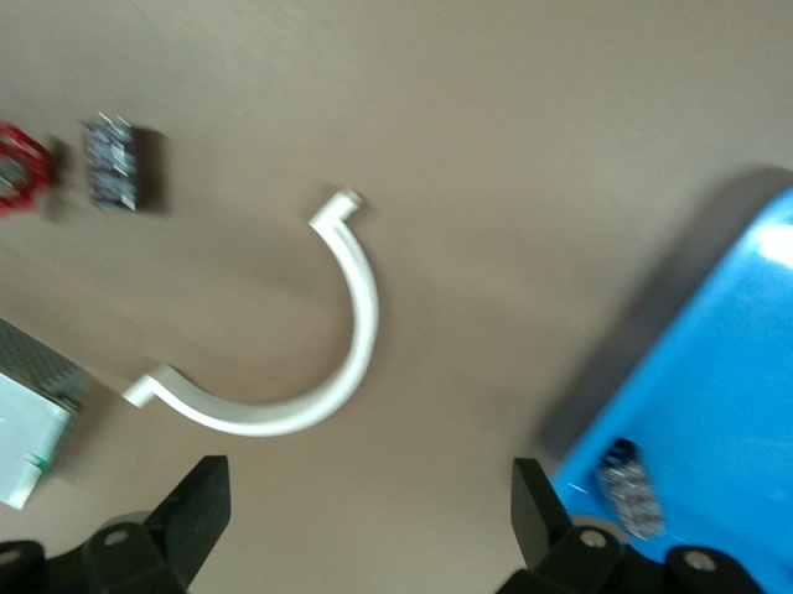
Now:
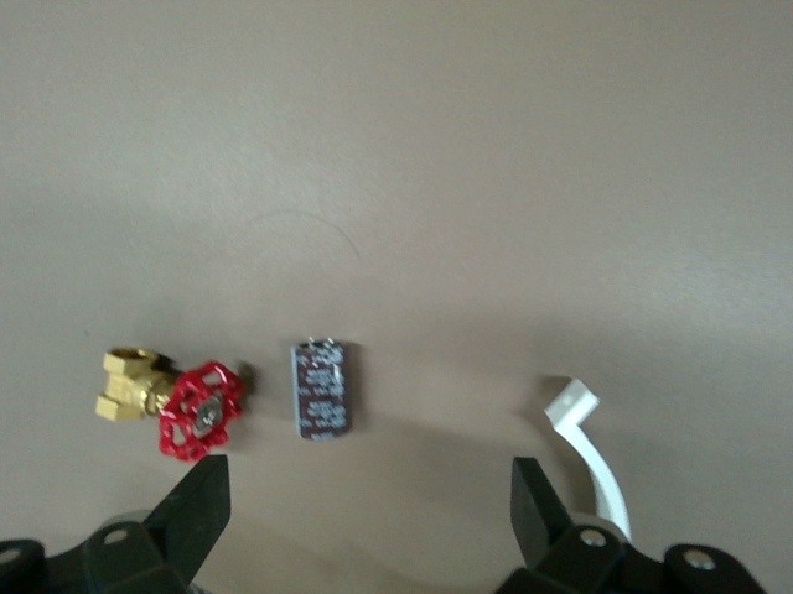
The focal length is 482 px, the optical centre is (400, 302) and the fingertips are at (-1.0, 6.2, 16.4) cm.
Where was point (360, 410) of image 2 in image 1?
[157, 195]
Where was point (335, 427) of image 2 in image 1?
[123, 202]
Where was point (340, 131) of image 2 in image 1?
out of view
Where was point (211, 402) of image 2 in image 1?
[10, 165]
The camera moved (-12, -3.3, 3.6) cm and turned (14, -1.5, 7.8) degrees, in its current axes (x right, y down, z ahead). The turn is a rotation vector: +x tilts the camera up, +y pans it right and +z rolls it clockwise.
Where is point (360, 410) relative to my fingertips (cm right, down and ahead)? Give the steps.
In image 1: (157, 195)
Lens distortion: small
With the camera's turn undone = (157, 195) rotated by (-14, 1.5, -7.8) degrees = (172, 347)
Disparity in x = 172 − 360 = -188 px
Pixels from centre = 172 − 400 = -228 px
Depth = (focal length × move right − pixels from centre × move ahead) / disparity = (482 × (-12) − (-228) × 3.6) / (-188) = (-5784 − (-820.8)) / (-188) = -4963.2 / (-188) = 26.4 cm
Right of the camera = (x − centre x) × depth / focal length = (360 − 400) × 26.4 / 482 = -2.2 cm
Down from the camera = (y − centre y) × depth / focal length = (410 − 302) × 26.4 / 482 = 5.9 cm
From the fingertips = (right, down, depth) − fingertips = (-2.2, 5.9, 26.4) − (-1.0, 6.2, 16.4) = (-1.2, -0.3, 10.0) cm
Between the fingers? no
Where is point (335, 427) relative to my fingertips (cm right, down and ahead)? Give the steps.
In image 1: (123, 202)
Lens distortion: small
With the camera's turn undone = (123, 202) rotated by (-14, 1.5, -7.8) degrees = (140, 358)
Disparity in x = 140 − 335 = -195 px
Pixels from centre = 140 − 400 = -260 px
Depth = (focal length × move right − pixels from centre × move ahead) / disparity = (482 × (-12) − (-260) × 3.6) / (-195) = (-5784 − (-936)) / (-195) = -4848 / (-195) = 24.9 cm
Right of the camera = (x − centre x) × depth / focal length = (335 − 400) × 24.9 / 482 = -3.4 cm
Down from the camera = (y − centre y) × depth / focal length = (427 − 302) × 24.9 / 482 = 6.5 cm
From the fingertips = (right, down, depth) − fingertips = (-3.4, 6.5, 24.9) − (-1.0, 6.2, 16.4) = (-2.4, 0.3, 8.5) cm
Between the fingers? no
